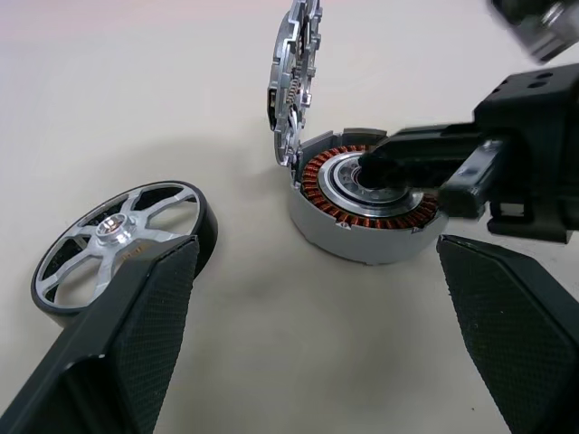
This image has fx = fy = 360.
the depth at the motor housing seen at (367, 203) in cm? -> 18.6 cm or so.
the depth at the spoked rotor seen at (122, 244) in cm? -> 17.3 cm or so.
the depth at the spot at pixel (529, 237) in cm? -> 12.8 cm or so.
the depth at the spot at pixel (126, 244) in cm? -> 17.3 cm or so.
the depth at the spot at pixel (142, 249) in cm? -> 16.8 cm or so.
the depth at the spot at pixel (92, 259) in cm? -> 17.8 cm or so.
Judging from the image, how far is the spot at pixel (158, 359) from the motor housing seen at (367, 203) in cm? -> Approximately 13.7 cm.
